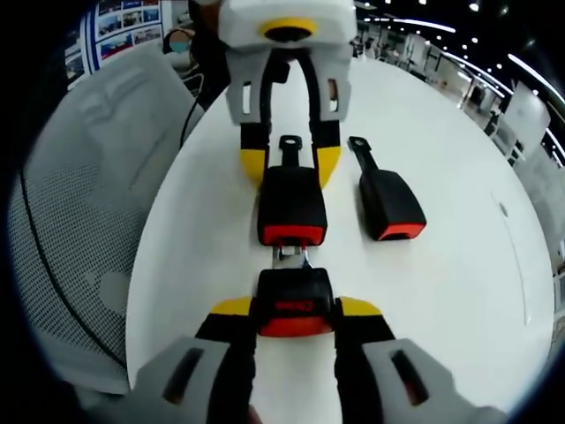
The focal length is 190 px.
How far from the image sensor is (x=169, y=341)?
0.099 metres

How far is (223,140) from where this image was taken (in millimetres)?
226

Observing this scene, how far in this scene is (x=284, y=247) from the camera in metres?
0.139

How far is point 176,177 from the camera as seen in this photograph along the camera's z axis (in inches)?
7.46

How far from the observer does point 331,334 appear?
112 mm

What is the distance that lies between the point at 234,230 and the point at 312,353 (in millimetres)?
117

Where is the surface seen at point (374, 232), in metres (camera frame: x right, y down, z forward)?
(0.073, 0.014, 0.146)

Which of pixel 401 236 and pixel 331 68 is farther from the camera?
pixel 401 236

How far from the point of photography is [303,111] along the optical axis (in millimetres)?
275

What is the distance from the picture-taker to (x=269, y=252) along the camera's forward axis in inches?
5.73

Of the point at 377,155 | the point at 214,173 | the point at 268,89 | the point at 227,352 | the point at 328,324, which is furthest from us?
the point at 377,155

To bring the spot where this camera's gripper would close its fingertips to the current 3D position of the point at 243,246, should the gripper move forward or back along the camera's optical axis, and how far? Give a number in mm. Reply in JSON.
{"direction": "forward", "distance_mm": 22}

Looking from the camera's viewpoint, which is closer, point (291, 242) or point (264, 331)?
point (264, 331)

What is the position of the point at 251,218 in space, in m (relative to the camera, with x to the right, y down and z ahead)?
(-0.033, 0.002, 0.162)

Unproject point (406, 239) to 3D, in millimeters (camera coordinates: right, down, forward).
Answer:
(113, 23, 153)

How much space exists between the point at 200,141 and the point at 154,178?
84 mm

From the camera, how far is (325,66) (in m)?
0.100

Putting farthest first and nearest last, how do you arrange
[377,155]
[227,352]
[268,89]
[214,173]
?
[377,155], [214,173], [268,89], [227,352]

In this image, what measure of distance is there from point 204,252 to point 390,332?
143 millimetres

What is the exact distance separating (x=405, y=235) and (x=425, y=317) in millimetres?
79

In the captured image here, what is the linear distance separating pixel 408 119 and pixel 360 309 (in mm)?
411

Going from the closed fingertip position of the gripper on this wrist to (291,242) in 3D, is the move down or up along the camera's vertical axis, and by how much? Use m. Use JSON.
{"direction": "up", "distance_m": 0.042}

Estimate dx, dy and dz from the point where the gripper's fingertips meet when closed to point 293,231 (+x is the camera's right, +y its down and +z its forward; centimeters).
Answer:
(-0.1, -5.1, 0.4)

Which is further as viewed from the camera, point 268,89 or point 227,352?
point 268,89

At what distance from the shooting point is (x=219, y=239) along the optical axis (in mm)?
150

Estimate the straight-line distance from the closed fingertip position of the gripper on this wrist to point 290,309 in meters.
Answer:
0.026

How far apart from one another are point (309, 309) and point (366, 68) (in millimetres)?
997
